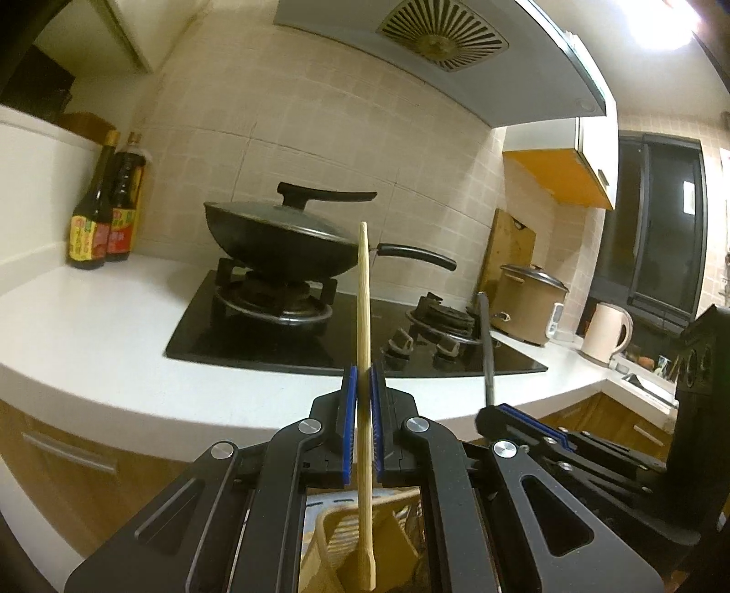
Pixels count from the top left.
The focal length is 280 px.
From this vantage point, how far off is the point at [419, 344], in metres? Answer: 0.495
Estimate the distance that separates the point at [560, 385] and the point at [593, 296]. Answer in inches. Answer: 46.5
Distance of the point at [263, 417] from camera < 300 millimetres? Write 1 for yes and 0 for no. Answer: 1
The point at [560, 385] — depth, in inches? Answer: 19.0
